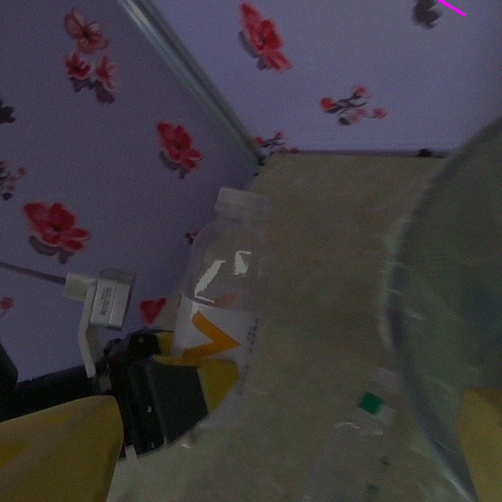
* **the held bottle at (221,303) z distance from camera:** 30.1 cm
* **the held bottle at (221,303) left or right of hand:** left
